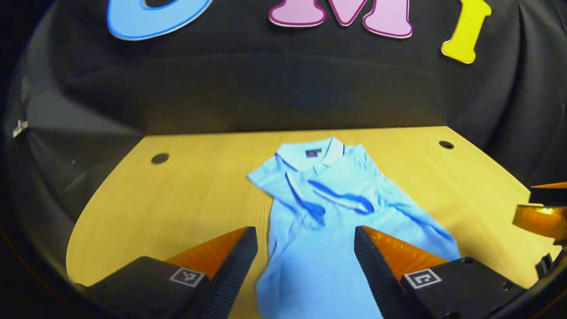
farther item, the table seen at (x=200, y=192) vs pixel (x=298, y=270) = the table seen at (x=200, y=192)
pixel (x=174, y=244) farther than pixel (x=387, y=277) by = 7.4 in
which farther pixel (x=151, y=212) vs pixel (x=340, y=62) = pixel (x=340, y=62)
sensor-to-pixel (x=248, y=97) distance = 18.5 in
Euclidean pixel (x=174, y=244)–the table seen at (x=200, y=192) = 5.2 in
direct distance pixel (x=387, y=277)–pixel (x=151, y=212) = 15.0 in
